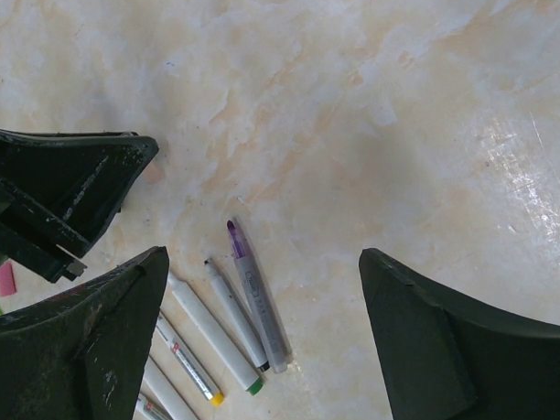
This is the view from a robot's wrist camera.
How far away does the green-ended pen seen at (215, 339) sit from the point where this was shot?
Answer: Roughly 25.1 cm
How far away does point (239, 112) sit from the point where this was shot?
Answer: Roughly 23.6 cm
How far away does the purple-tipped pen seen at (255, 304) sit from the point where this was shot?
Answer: Roughly 23.7 cm
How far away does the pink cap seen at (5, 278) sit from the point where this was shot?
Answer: Roughly 34.0 cm
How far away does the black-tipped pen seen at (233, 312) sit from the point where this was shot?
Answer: Roughly 24.7 cm
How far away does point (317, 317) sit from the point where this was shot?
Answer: Roughly 23.2 cm
